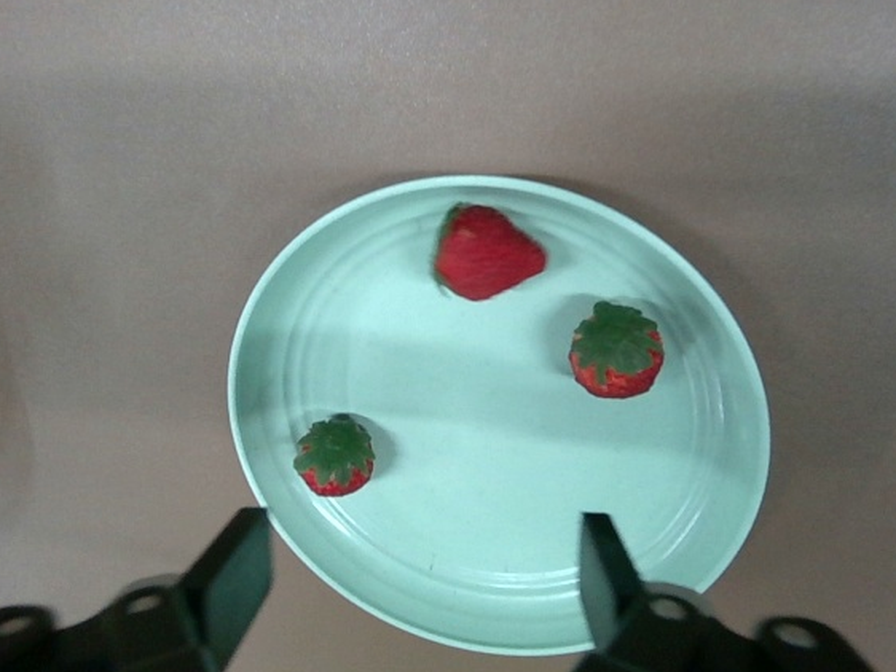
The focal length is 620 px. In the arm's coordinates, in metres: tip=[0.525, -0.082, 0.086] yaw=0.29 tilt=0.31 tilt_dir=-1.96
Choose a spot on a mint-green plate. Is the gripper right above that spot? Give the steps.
Mint-green plate: at (496, 449)
Spot straight below the gripper: (481, 407)
Gap right in the image ≈ 0.006 m
Gap up in the image ≈ -0.018 m
Image right, in the arm's axes = (cos(yaw), sin(yaw)) = (cos(0.29), sin(0.29)) = (0.958, 0.286)
Image up, in the arm's axes = (-sin(yaw), cos(yaw)) = (-0.286, 0.958)
Move = gap right * image right + gap up * image up = 0.006 * (0.958, 0.286) + (-0.018) * (-0.286, 0.958) = (0.011, -0.016) m
Target = tip + move = (0.525, -0.082) + (0.011, -0.016) = (0.536, -0.098) m
Length of the move = sqrt(0.011^2 + (-0.016)^2) = 0.019 m
Lined up (within 0.02 m)? 0.019 < 0.02, so yes
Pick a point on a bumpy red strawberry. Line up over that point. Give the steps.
Bumpy red strawberry: at (334, 462)
Spot straight below the gripper: (481, 407)
Gap right in the image ≈ -0.056 m
Gap up in the image ≈ -0.019 m
Image right, in the arm's axes = (cos(yaw), sin(yaw)) = (cos(0.29), sin(0.29)) = (0.958, 0.286)
Image up, in the arm's axes = (-sin(yaw), cos(yaw)) = (-0.286, 0.958)
Move = gap right * image right + gap up * image up = -0.056 * (0.958, 0.286) + (-0.019) * (-0.286, 0.958) = (-0.048, -0.034) m
Target = tip + move = (0.525, -0.082) + (-0.048, -0.034) = (0.477, -0.116) m
Length of the move = sqrt((-0.048)^2 + (-0.034)^2) = 0.059 m
Lined up before the move (within 0.02 m)? 0.059 >= 0.02, so no
